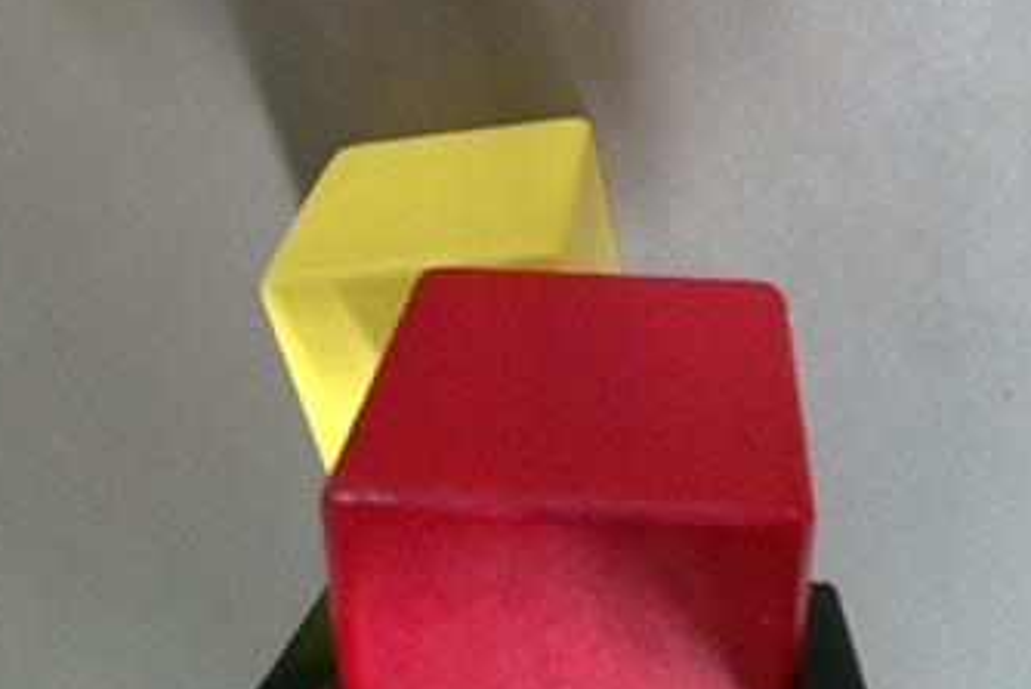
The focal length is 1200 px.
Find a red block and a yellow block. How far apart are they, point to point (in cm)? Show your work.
Red block: pixel (566, 505), depth ≈ 11.8 cm
Yellow block: pixel (504, 196), depth ≈ 19.7 cm
Difference across the image ≈ 3.7 cm
Depth difference = 19.7 − 11.8 = 7.9 cm
Total distance = √(difference across the image² + depth difference²) = √(3.7² + 7.9²) = 8.7 cm
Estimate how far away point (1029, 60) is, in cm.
21.5
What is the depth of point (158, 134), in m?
0.229
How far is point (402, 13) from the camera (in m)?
0.215
